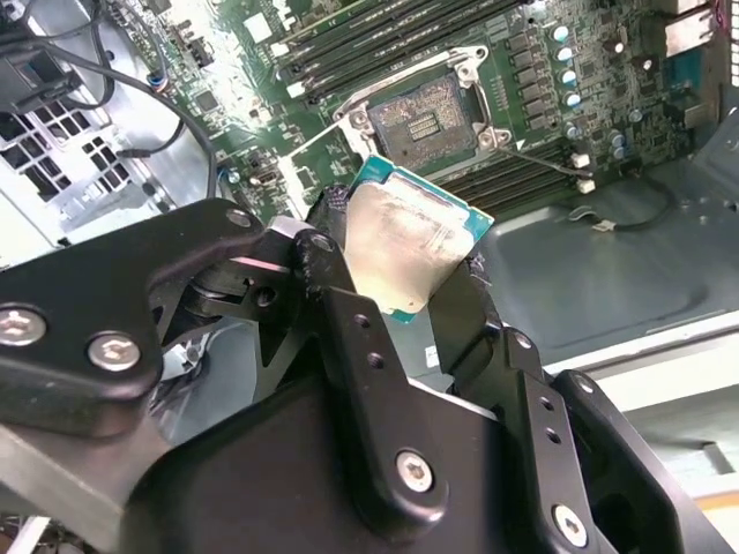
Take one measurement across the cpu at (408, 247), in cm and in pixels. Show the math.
True size ≈ 4.0 cm
Endpoints: (345, 212), (451, 271)
Size in pixels = √((451 - 345)² + (271 - 212)²) = 121 px
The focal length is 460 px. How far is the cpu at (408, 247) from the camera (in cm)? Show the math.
Depth = focal length · true size / size in pixels = 460 · 4.0 / 121 = 15.2 cm
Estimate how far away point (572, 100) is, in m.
0.28
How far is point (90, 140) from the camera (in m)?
0.30
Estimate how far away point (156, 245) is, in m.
0.08
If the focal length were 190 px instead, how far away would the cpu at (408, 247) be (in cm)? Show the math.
Depth = focal length · true size / size in pixels = 190 · 4.0 / 121 = 6.3 cm
